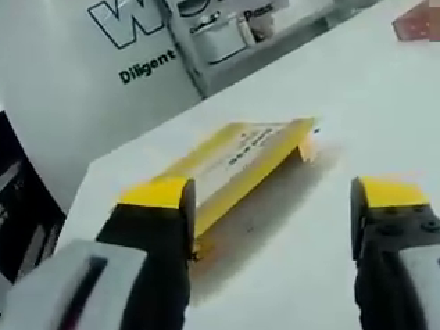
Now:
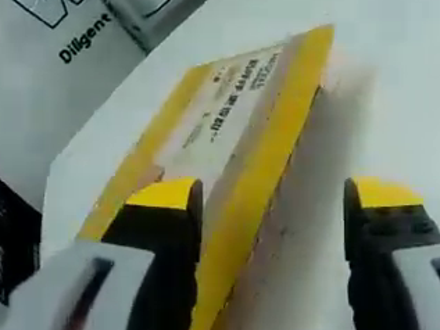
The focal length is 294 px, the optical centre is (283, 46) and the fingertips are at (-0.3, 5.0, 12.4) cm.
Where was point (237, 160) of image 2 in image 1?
[228, 187]
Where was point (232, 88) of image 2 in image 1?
[249, 143]
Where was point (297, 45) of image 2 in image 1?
[294, 126]
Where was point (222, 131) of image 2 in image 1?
[233, 166]
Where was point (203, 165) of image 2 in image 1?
[210, 183]
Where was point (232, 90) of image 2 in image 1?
[249, 144]
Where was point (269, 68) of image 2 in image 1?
[273, 137]
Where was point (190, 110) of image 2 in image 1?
[219, 151]
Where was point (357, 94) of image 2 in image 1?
[324, 168]
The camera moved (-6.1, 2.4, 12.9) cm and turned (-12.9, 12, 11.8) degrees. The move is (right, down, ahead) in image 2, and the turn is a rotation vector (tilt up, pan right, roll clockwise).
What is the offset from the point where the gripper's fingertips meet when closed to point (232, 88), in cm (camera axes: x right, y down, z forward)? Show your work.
In image 1: (249, 143)
Lens distortion: small
With the camera's turn undone = (249, 143) rotated by (12.9, -12, -11.8) degrees = (202, 87)
Shift in x = 202 - 232 = -30 px
Pixels from centre = 202 - 283 = -81 px
Depth = (focal length × move right - pixels from centre × move ahead) / shift = (294 × (-6.1) - (-81) × 12.9) / (-30) = (-1793.4 - (-1044.9)) / (-30) = -748.5 / (-30) = 24.9 cm
Right of the camera = (x - centre x) × depth / focal length = (232 - 283) × 24.9 / 294 = -4.3 cm
Down from the camera = (y - centre y) × depth / focal length = (88 - 46) × 24.9 / 294 = 3.6 cm
Offset = (right, down, depth) - fingertips = (-4.3, 3.6, 24.9) - (-0.3, 5.0, 12.4) = (-4.0, -1.4, 12.5) cm
Between the fingers? no
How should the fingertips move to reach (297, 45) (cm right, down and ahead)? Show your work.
In image 1: (294, 126)
Lens distortion: small
With the camera's turn undone = (294, 126) rotated by (12.9, -12, -11.8) degrees = (242, 61)
Shift in x = 242 - 297 = -55 px
Pixels from centre = 242 - 283 = -41 px
Depth = (focal length × move right - pixels from centre × move ahead) / shift = (294 × (-6.1) - (-41) × 12.9) / (-55) = (-1793.4 - (-528.9)) / (-55) = -1264.5 / (-55) = 23.0 cm
Right of the camera = (x - centre x) × depth / focal length = (297 - 283) × 23.0 / 294 = 1.1 cm
Down from the camera = (y - centre y) × depth / focal length = (45 - 46) × 23.0 / 294 = -0.1 cm
Offset = (right, down, depth) - fingertips = (1.1, -0.1, 23.0) - (-0.3, 5.0, 12.4) = (1.4, -5.1, 10.6) cm
Between the fingers? no
